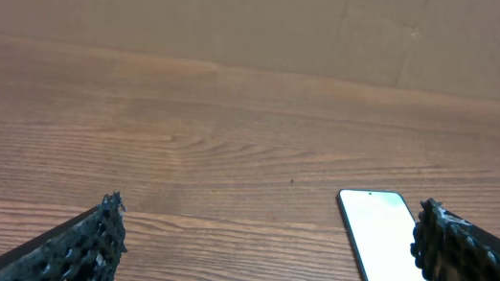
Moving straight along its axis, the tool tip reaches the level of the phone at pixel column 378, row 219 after 164mm.
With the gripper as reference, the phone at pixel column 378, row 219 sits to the right.
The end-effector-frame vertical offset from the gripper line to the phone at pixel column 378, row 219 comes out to 167mm down.
